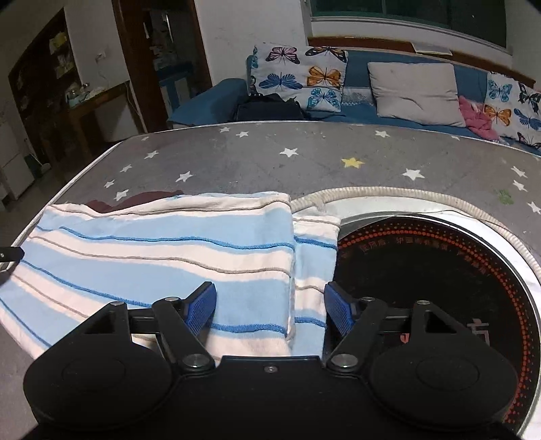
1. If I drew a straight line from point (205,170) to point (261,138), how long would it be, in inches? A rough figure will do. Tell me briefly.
Somewhere around 4 inches.
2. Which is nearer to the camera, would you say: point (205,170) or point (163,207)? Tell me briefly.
point (163,207)
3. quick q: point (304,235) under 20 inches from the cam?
yes
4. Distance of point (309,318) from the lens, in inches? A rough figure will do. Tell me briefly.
Maybe 6 inches.
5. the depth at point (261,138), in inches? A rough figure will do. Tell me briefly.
Roughly 15 inches from the viewpoint.
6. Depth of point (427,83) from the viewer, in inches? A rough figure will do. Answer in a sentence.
The camera is 44 inches from point (427,83).
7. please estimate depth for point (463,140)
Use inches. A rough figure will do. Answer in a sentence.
Point (463,140) sits about 12 inches away.
